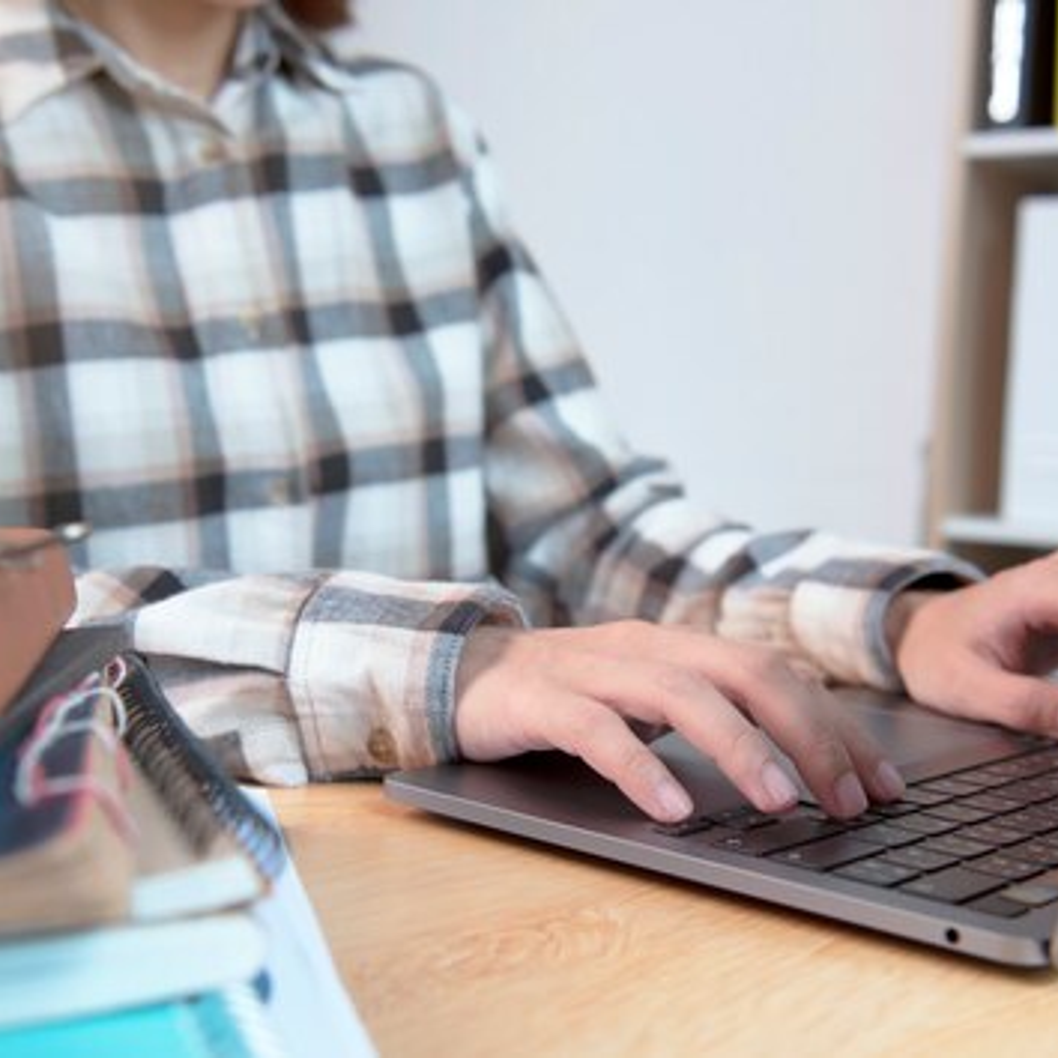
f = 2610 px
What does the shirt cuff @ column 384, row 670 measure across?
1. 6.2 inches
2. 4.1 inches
2. 4.1 inches
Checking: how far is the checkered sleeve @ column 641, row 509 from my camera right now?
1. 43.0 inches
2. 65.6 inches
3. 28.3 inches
2. 65.6 inches
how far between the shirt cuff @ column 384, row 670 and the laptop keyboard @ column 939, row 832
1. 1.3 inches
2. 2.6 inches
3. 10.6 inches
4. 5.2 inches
3. 10.6 inches
